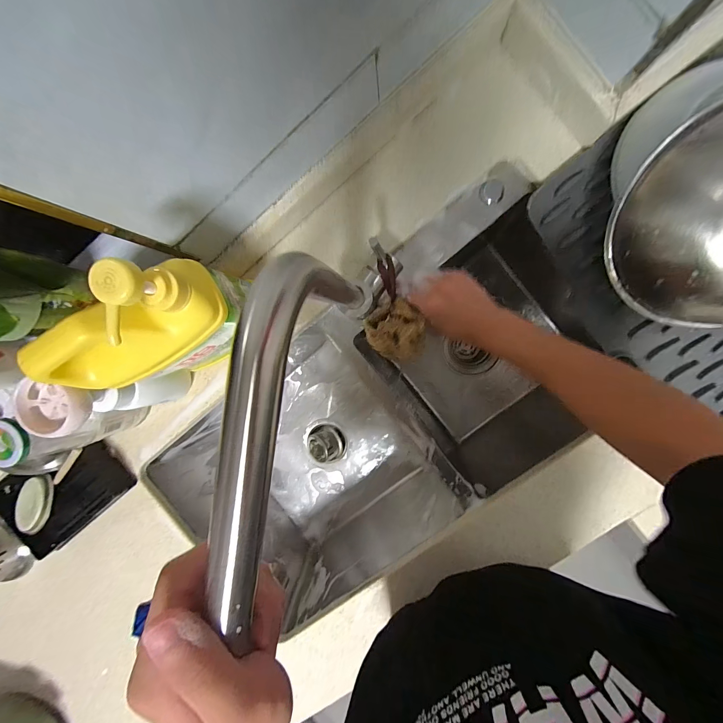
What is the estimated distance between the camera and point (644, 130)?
0.339 meters

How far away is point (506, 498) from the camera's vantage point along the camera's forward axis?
17.27 inches

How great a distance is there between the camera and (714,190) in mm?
275

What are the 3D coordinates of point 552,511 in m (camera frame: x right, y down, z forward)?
(0.262, 0.206, 0.435)

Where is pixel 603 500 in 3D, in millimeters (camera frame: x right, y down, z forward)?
(327, 188, 427)

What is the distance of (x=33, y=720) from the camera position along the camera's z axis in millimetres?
526

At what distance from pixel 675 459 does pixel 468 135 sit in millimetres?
408

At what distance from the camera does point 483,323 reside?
0.358 metres

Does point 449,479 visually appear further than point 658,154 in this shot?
Yes

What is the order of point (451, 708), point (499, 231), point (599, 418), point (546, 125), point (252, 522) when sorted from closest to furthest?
1. point (252, 522)
2. point (451, 708)
3. point (599, 418)
4. point (546, 125)
5. point (499, 231)

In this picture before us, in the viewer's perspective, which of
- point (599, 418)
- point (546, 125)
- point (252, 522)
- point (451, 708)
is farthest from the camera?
point (546, 125)

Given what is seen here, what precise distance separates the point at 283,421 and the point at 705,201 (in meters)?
0.680

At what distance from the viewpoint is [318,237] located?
42.7 centimetres

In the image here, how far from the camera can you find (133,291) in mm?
201

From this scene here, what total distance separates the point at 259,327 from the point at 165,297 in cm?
15.2

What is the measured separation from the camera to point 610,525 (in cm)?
43.0

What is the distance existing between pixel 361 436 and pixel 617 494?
422mm

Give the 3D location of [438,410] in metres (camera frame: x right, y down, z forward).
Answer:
(0.160, 0.100, 0.652)

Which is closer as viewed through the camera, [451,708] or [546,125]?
[451,708]

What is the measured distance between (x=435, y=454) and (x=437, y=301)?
22.2cm

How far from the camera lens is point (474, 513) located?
1.481ft

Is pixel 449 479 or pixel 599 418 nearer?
pixel 599 418

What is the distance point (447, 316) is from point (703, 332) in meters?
0.318
